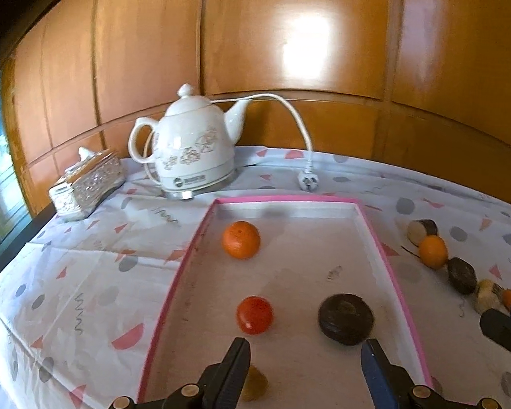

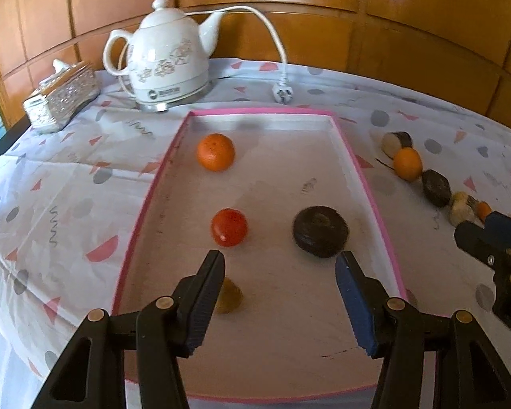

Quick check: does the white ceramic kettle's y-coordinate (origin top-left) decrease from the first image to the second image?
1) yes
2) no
1)
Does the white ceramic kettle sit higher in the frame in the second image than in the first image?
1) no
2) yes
2)
